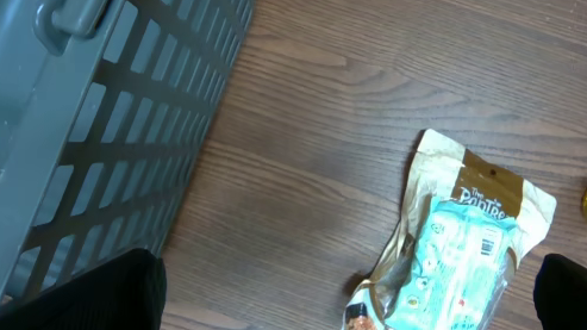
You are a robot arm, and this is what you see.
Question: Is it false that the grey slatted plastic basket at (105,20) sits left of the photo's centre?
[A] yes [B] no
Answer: B

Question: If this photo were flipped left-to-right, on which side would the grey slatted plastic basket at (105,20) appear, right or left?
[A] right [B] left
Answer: A

